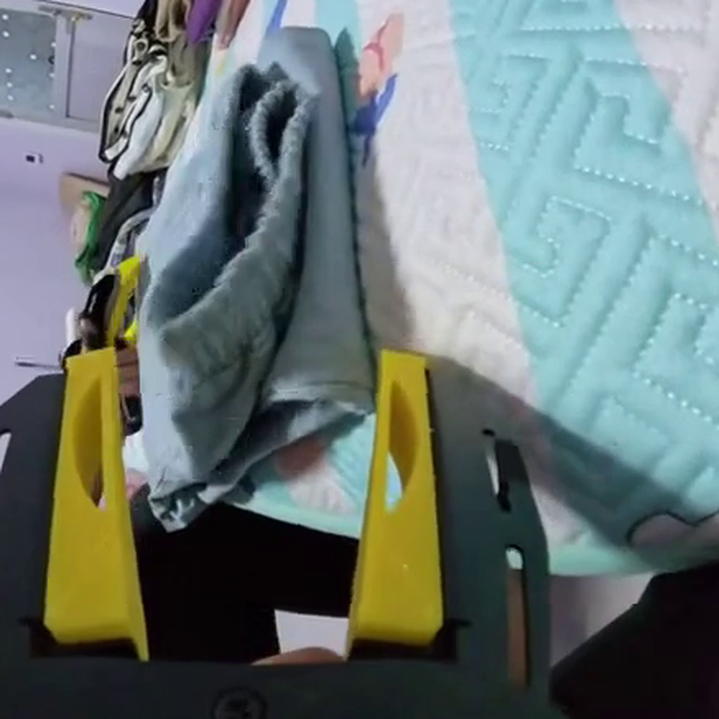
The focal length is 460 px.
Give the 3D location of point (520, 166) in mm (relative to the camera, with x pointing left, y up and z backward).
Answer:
(-52, 58, -135)

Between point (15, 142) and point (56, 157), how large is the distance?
0.871 feet

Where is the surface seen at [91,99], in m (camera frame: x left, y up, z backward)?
(1.247, 1.304, -1.811)

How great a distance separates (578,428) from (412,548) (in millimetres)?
76

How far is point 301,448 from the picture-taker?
0.899 feet

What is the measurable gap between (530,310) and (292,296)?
11.1 centimetres

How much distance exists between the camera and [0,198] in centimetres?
234.3

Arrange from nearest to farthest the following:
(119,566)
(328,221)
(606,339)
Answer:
(119,566)
(606,339)
(328,221)

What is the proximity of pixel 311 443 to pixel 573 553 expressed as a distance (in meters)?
0.155

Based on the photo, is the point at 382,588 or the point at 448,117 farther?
the point at 448,117

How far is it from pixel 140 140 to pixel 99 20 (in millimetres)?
1256

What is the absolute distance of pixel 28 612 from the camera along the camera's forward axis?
5.0 cm

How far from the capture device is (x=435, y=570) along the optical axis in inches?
2.85

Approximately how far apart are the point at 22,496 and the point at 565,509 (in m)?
0.147

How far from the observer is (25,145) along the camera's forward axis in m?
2.018

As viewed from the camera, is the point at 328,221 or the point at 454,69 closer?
the point at 454,69

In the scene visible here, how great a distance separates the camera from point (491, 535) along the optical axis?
8.0 cm

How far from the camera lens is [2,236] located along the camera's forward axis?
2.322 meters

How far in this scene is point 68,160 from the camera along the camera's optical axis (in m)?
2.214

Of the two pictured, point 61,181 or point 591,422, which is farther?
point 61,181

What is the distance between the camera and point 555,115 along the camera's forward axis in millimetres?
123

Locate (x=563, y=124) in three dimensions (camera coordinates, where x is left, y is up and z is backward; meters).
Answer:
(-0.062, 0.066, -0.121)

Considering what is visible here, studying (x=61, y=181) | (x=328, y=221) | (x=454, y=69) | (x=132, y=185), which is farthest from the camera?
(x=61, y=181)
